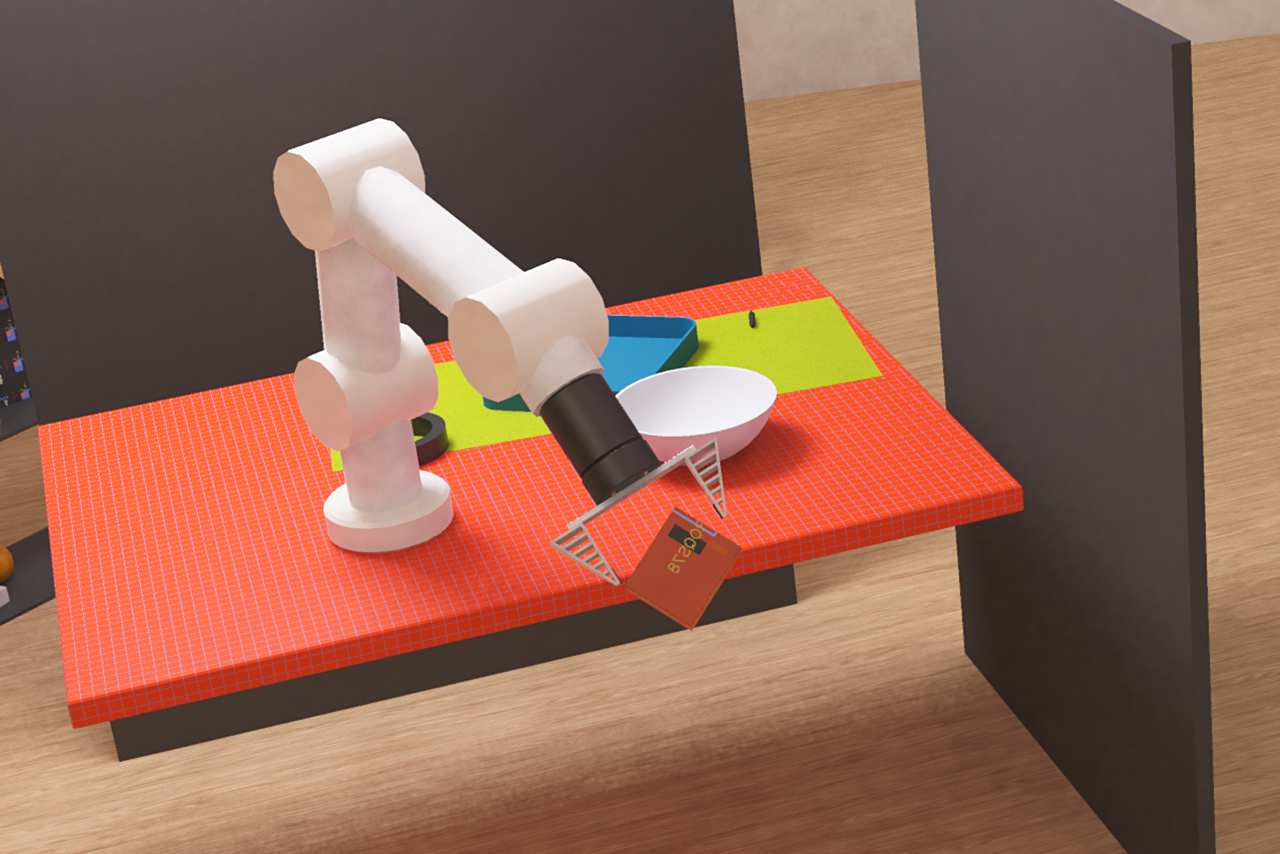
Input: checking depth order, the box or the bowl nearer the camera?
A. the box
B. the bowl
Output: A.
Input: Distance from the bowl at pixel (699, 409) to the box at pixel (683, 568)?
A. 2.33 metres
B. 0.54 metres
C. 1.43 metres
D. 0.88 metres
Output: B.
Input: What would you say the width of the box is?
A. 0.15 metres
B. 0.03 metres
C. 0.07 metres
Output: C.
